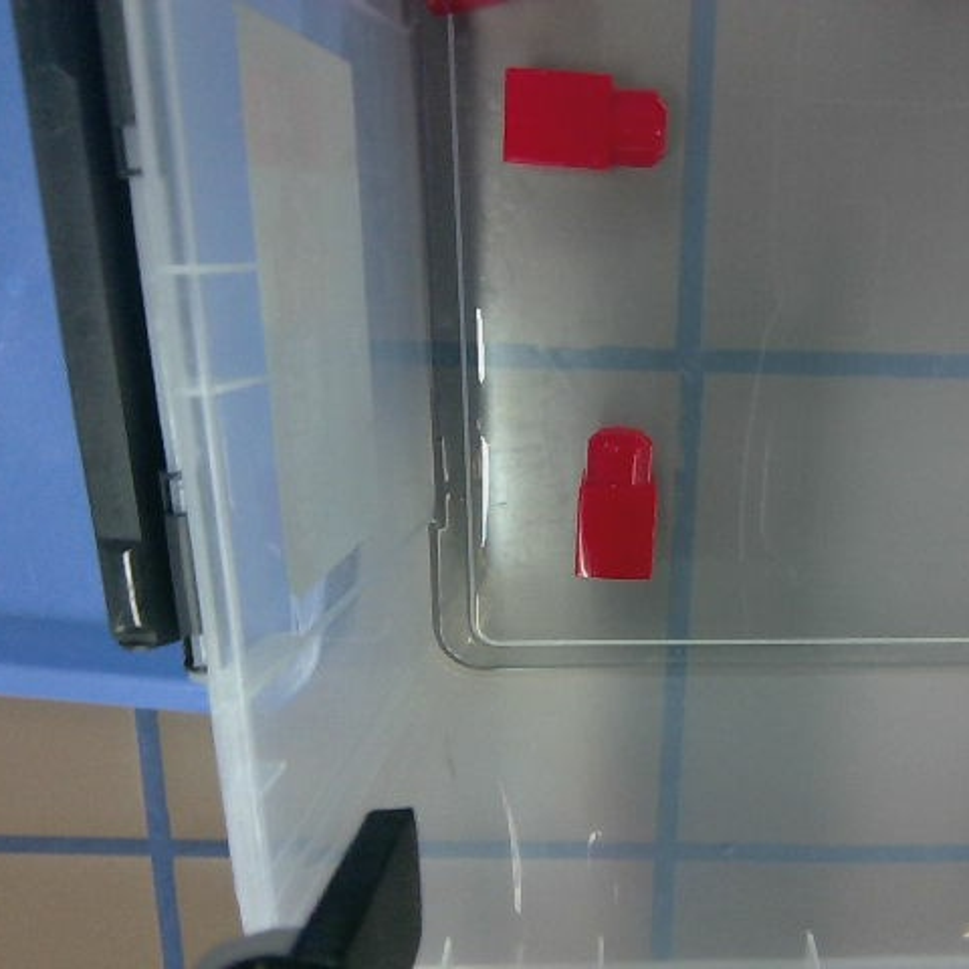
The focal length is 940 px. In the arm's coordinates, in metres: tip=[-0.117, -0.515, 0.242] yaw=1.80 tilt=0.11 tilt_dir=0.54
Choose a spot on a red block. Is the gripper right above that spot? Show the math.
Red block: at (616, 489)
Going straight down, the gripper lands at: (641, 520)
Gap right in the picture ≈ -0.009 m
Gap up in the picture ≈ 0.012 m
Picture right, in the arm's axes = (cos(yaw), sin(yaw)) = (cos(1.80), sin(1.80)) = (-0.227, 0.974)
Picture up, in the arm's axes = (-sin(yaw), cos(yaw)) = (-0.974, -0.227)
Move = gap right × picture right + gap up × picture up = -0.009 × (-0.227, 0.974) + 0.012 × (-0.974, -0.227) = (-0.010, -0.011) m
New position = tip + move = (-0.117, -0.515) + (-0.010, -0.011) = (-0.127, -0.526) m
Distance to move = √((-0.010)² + (-0.011)²) = 0.015 m
Lined up (within 0.02 m)? 0.015 < 0.02, so yes
